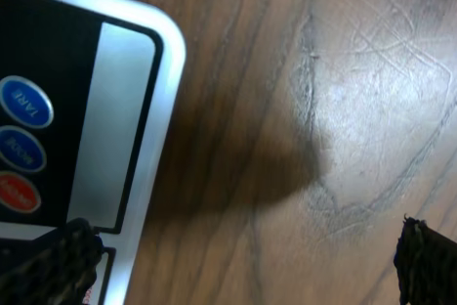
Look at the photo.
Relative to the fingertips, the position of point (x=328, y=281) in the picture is lower.
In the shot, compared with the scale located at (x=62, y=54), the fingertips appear lower.
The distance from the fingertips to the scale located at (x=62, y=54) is 7.4 cm.
